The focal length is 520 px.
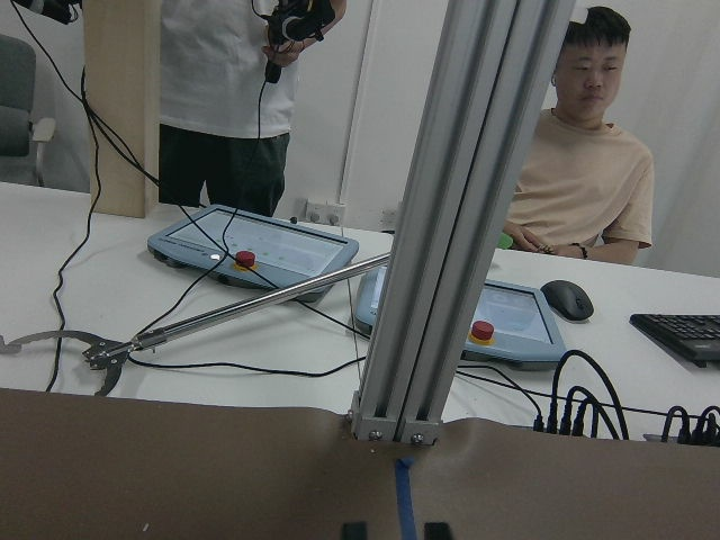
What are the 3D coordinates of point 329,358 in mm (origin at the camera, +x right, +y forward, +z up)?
(-40, 675, -111)

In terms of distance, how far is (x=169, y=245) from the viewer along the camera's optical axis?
813mm

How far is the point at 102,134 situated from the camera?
878 mm

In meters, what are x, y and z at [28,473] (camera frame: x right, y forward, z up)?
(-0.210, 0.329, -0.127)

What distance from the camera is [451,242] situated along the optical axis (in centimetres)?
33.8

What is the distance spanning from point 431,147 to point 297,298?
49.7 cm

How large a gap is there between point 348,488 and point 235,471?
0.256ft

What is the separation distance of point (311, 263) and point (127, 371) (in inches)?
13.38

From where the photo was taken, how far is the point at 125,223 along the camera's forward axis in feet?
3.028

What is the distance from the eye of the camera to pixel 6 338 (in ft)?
1.964

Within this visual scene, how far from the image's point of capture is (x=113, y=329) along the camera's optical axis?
64.7cm

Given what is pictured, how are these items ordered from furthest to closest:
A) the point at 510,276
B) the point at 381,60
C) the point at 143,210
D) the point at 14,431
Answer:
the point at 381,60 > the point at 510,276 > the point at 143,210 > the point at 14,431

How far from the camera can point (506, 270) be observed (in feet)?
3.413

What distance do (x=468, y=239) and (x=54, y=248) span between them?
2.339ft

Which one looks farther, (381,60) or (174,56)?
(381,60)

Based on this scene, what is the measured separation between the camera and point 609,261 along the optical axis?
1420mm

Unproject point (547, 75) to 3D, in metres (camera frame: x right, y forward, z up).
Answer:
(0.106, 0.296, 0.111)

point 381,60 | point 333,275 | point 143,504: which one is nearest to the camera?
point 143,504

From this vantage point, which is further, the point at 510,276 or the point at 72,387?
the point at 510,276

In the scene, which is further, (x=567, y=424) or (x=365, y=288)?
(x=365, y=288)

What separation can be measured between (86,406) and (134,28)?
662 millimetres

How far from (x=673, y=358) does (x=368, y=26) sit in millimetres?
1663

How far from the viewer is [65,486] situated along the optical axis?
325 mm
